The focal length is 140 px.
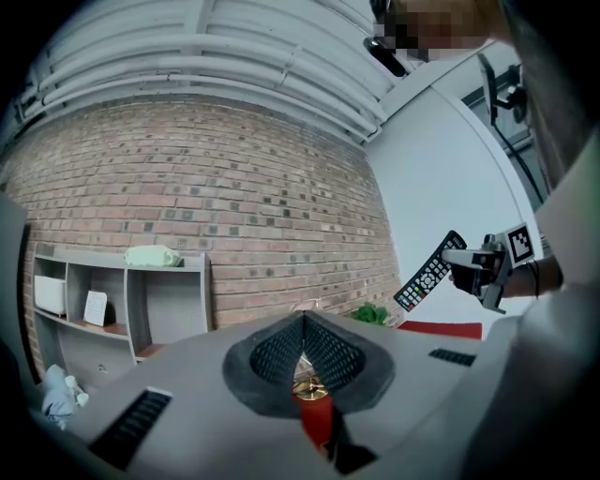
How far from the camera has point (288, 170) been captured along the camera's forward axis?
2.667 ft

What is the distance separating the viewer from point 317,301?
2.222 ft

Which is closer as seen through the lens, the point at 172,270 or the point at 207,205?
the point at 172,270

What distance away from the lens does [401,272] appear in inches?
43.79

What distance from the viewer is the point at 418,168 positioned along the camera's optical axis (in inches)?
38.46

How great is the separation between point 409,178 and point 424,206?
31.1cm

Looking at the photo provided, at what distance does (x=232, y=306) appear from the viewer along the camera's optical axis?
1.642ft

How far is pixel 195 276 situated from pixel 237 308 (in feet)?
0.682

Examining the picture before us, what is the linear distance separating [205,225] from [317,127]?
4.360ft

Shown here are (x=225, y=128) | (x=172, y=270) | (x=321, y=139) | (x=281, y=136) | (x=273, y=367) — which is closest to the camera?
(x=273, y=367)

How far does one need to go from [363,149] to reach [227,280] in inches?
75.76

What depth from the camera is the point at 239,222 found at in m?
0.600

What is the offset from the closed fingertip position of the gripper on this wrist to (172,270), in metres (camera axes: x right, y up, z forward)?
(-0.384, -0.035, 0.223)

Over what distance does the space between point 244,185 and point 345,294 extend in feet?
2.665

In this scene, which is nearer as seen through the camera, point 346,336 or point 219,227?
point 346,336

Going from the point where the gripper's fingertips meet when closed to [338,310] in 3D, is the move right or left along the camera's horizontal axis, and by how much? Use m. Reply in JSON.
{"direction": "right", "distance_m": 0.208}

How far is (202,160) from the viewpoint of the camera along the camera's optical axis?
577 mm

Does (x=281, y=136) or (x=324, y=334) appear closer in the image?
(x=324, y=334)

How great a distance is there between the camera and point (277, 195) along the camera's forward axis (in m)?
0.728

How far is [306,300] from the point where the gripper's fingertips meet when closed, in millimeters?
591

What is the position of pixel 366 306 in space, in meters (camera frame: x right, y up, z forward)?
(0.353, -0.349, 0.677)

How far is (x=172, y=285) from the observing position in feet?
1.331

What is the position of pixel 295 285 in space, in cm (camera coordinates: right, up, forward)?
(-1.9, -21.1, 64.8)

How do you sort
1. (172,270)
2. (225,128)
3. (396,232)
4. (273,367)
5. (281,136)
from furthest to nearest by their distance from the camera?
(396,232) > (281,136) > (225,128) > (172,270) > (273,367)

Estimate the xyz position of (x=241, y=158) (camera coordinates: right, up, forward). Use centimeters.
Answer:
(-32.1, 45.1, 68.3)

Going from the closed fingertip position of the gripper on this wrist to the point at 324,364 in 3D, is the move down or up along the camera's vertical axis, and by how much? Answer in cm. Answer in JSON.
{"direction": "down", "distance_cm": 2.7}

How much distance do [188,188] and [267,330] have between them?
715 millimetres
